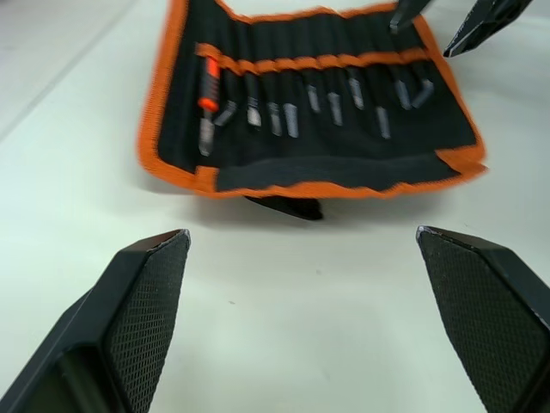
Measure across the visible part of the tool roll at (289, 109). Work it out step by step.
True span ≈ 20.1 cm
Edge pixels: (146, 107), (468, 113)
Span in pixels = √((468 - 146)² + (113 - 107)²) = 322 px
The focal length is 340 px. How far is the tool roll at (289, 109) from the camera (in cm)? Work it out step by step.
Distance = focal length · true span / span in pixels = 340 · 20.1 / 322 = 21.2 cm
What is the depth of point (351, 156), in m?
0.203
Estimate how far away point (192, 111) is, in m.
0.205
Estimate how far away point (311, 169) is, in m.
0.177
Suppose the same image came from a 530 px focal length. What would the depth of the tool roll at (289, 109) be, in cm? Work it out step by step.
Distance = focal length · true span / span in pixels = 530 · 20.1 / 322 = 33.1 cm
